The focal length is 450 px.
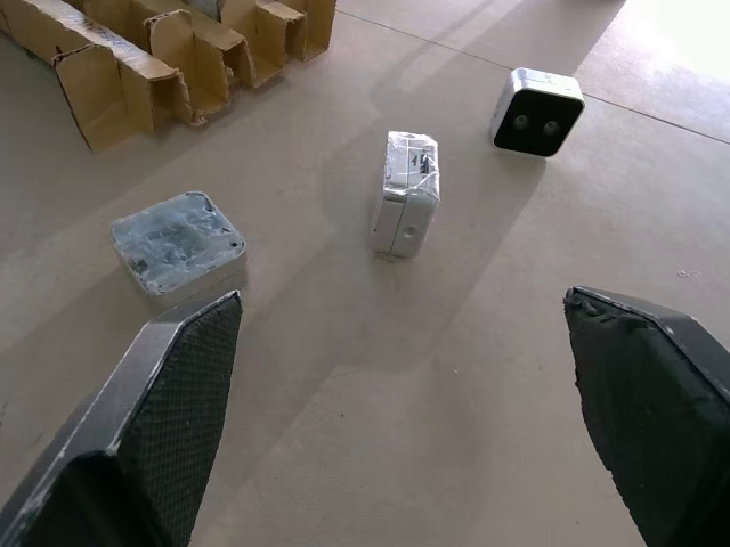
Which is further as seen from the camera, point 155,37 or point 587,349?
point 155,37

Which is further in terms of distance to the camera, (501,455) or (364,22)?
(364,22)

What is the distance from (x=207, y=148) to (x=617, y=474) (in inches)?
8.77

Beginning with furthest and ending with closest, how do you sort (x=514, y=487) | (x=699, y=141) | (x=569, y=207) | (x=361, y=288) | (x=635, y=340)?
(x=699, y=141) → (x=569, y=207) → (x=361, y=288) → (x=514, y=487) → (x=635, y=340)

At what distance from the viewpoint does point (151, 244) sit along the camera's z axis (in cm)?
17.1

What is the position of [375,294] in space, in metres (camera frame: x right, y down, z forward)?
(0.007, 0.010, 0.197)

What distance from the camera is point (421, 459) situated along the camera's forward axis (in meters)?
0.158

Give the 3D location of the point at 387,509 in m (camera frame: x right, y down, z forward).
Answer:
(0.009, 0.078, 0.147)

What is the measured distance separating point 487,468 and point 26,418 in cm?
15.6

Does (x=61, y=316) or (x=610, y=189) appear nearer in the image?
(x=61, y=316)

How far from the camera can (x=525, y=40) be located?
361 mm

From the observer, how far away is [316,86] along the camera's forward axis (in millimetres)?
283

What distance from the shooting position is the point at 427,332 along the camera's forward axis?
7.46 inches

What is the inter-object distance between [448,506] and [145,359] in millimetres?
122

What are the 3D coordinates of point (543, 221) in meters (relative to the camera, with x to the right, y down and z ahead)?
(0.097, -0.027, 0.239)

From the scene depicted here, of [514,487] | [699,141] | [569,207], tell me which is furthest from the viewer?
[699,141]

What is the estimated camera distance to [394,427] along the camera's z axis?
0.164m

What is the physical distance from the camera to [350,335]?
18.4cm

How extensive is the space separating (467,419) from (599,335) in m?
0.094

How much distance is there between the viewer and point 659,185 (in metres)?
0.271

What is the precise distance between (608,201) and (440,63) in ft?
0.500

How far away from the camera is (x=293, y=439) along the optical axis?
0.157 m

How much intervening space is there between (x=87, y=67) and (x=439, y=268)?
182 millimetres
